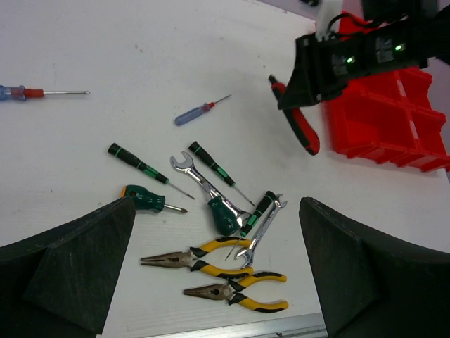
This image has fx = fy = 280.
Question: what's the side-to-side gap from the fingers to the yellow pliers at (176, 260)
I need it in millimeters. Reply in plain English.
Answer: To line the gripper up with the yellow pliers at (176, 260), it needs to move 65 mm left.

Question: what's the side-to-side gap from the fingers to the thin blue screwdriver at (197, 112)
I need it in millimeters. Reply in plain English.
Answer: To line the gripper up with the thin blue screwdriver at (197, 112), it needs to move 45 mm left.

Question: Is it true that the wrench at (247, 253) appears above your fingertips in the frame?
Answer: No.

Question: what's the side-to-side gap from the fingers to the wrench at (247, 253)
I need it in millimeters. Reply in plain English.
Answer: To line the gripper up with the wrench at (247, 253), it needs to move 39 mm right.

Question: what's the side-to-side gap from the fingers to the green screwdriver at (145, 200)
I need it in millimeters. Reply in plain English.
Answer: To line the gripper up with the green screwdriver at (145, 200), it needs to move 105 mm left.

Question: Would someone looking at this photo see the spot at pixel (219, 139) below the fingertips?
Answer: No.

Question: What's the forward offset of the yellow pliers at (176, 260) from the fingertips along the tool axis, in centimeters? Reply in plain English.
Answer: For the fingertips to be even with the yellow pliers at (176, 260), the arm must advance 6.6 cm.

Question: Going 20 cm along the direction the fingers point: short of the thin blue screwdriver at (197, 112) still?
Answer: Yes

